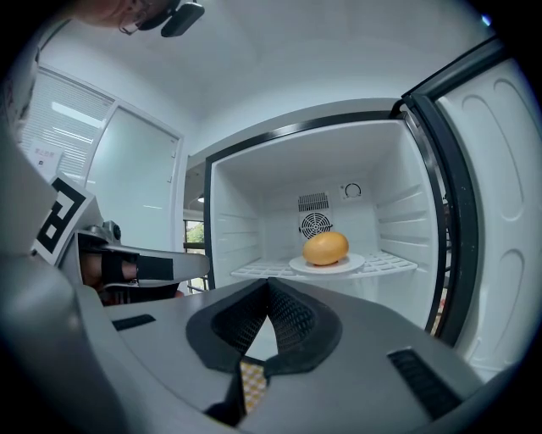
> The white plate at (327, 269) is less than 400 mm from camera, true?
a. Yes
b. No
a
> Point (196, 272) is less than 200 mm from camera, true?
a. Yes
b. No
a
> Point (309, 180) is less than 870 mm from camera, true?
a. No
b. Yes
b
